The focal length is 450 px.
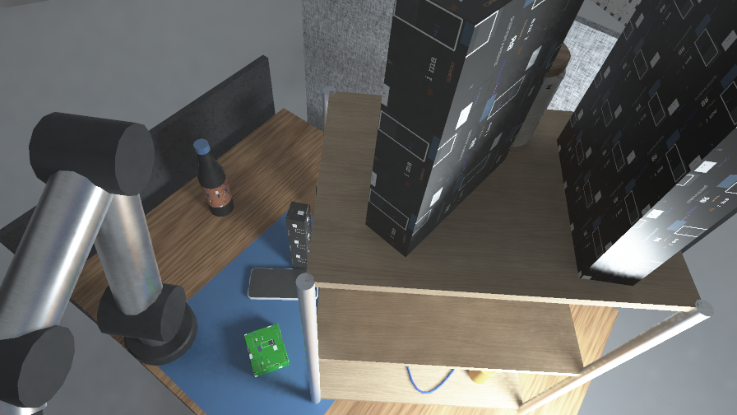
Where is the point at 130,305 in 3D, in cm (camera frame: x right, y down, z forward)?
(-40.9, 16.7, 76.8)

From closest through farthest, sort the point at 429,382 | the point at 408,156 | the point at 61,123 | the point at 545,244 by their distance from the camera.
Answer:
1. the point at 408,156
2. the point at 545,244
3. the point at 61,123
4. the point at 429,382

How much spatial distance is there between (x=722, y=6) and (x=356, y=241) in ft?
1.178

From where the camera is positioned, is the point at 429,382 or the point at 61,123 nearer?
the point at 61,123

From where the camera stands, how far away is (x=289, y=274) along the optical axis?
1.028 metres

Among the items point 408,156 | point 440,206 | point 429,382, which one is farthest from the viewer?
point 429,382

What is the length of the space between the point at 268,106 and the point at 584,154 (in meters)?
1.056

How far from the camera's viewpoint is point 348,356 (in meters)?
0.669

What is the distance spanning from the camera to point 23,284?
0.567 metres

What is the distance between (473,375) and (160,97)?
2367 millimetres

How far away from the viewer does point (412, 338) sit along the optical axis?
27.28 inches

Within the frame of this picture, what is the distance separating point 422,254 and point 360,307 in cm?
27.1

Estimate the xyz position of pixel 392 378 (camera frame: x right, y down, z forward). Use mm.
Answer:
(49, 347, 910)

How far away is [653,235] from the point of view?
39.7 cm

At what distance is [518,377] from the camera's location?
93.1cm

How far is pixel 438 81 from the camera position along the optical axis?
11.56 inches

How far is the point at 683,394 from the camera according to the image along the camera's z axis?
181.9 cm

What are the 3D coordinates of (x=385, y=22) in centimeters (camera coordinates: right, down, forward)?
(4.0, -43.6, 105.5)

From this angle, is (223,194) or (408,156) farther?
(223,194)

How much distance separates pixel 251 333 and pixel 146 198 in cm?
48.6

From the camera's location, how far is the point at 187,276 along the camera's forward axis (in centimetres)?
101.6

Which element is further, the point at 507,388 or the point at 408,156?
the point at 507,388

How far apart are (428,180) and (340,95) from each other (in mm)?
288
